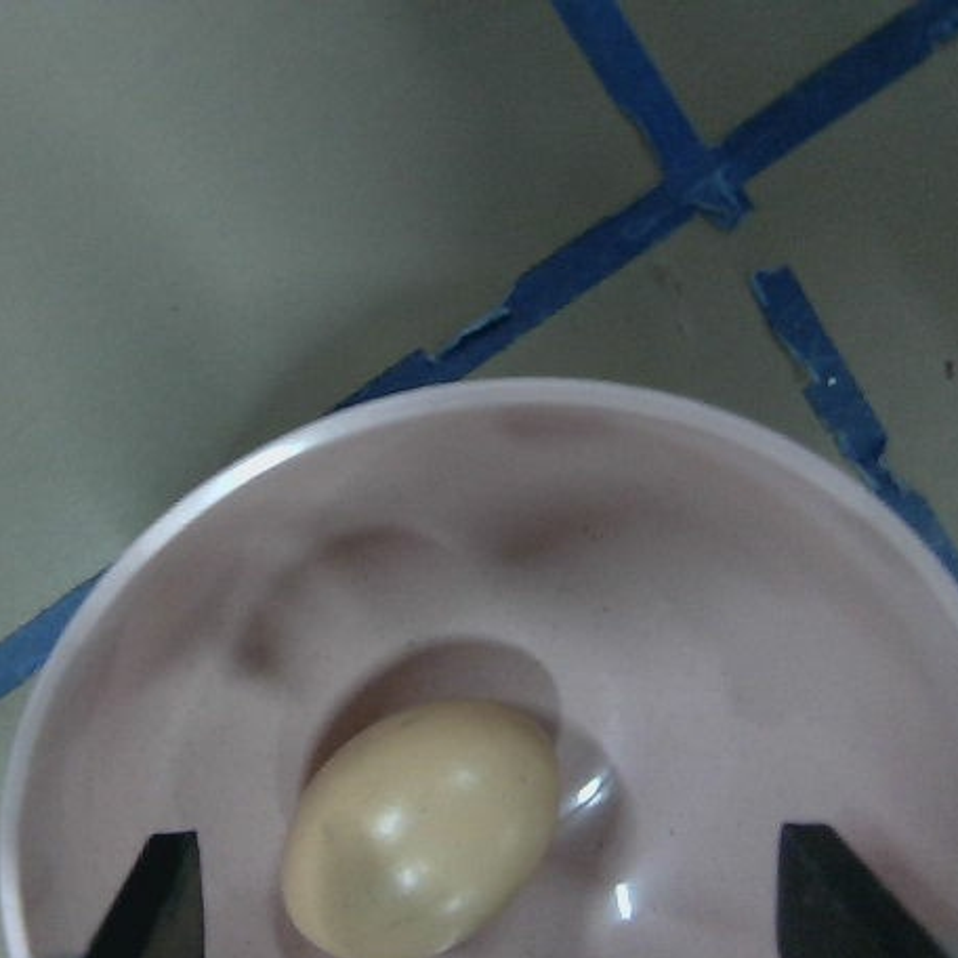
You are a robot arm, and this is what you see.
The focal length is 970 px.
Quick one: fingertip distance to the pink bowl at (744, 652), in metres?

0.063 metres

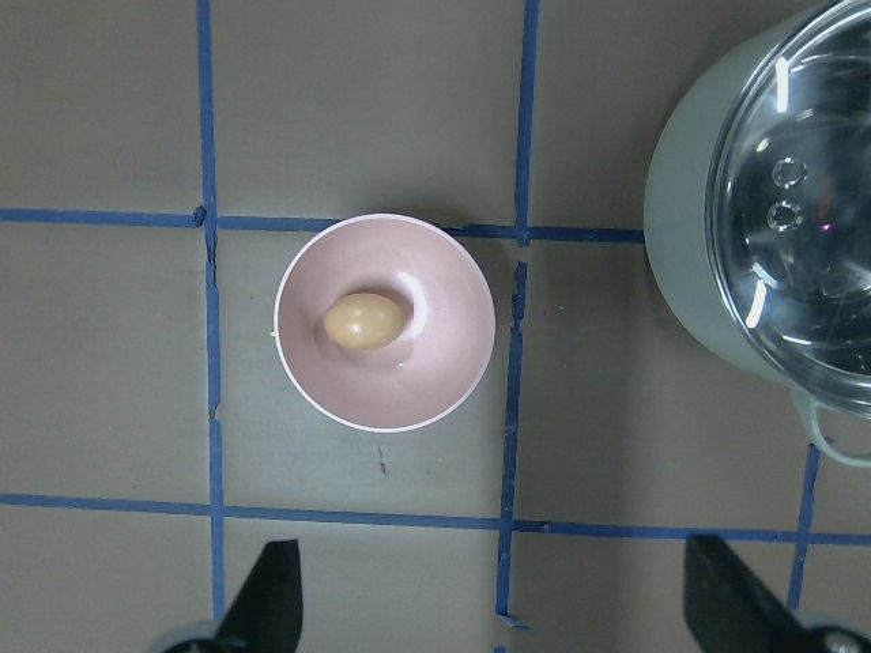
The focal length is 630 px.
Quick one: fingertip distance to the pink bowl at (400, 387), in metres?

0.313 metres

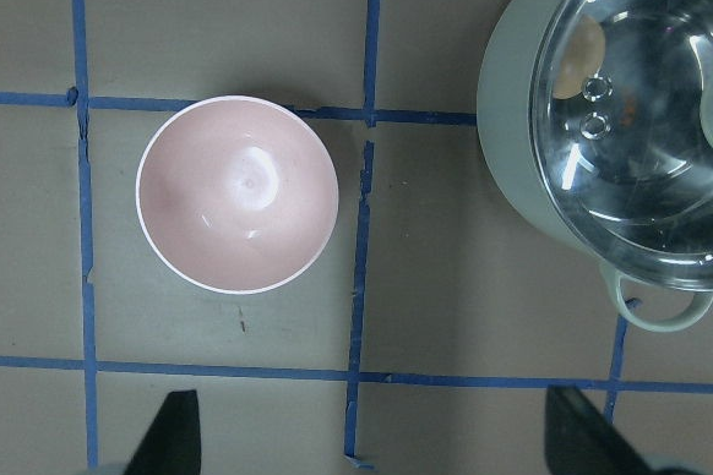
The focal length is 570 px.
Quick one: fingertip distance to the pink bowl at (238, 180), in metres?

0.334 metres

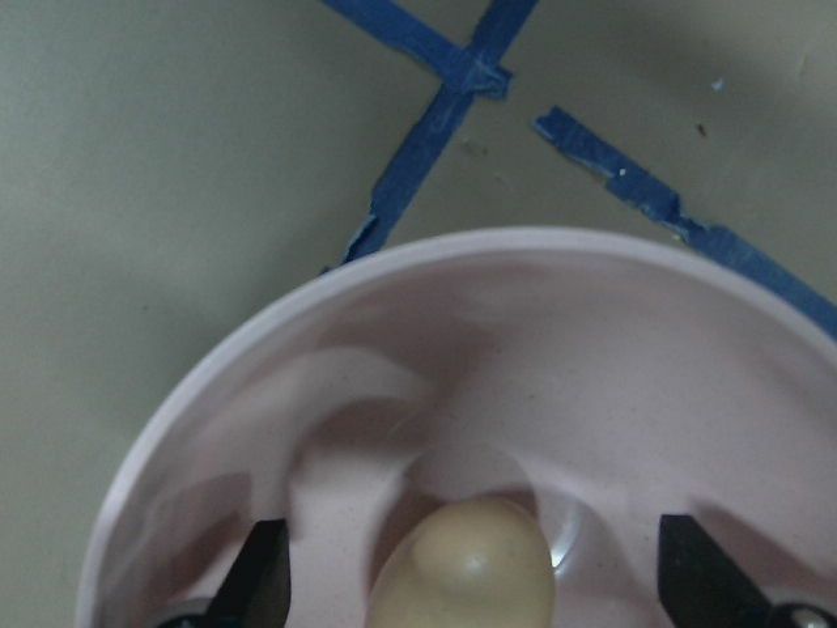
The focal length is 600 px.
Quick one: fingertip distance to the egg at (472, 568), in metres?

0.018 metres

